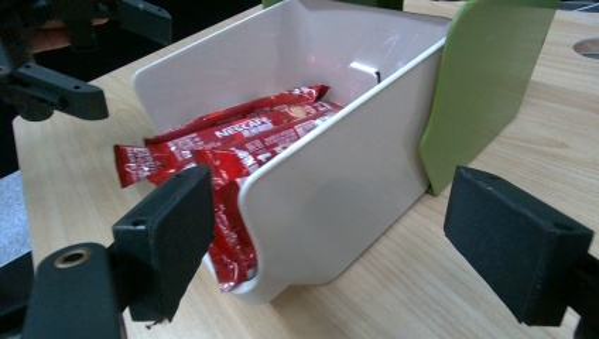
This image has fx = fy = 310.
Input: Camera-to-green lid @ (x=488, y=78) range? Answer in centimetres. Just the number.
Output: 17.6
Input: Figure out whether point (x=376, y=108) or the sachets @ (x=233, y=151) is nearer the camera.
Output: point (x=376, y=108)
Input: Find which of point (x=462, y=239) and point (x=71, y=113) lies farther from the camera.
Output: point (x=71, y=113)
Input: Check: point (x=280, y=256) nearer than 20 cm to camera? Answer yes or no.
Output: Yes
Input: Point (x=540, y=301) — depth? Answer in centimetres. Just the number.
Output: 6.6
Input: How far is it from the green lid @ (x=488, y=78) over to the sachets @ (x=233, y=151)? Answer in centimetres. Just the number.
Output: 15.2
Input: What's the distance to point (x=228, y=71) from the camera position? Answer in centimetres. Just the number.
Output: 21.4
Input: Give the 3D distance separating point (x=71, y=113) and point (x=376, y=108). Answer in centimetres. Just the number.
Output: 17.2
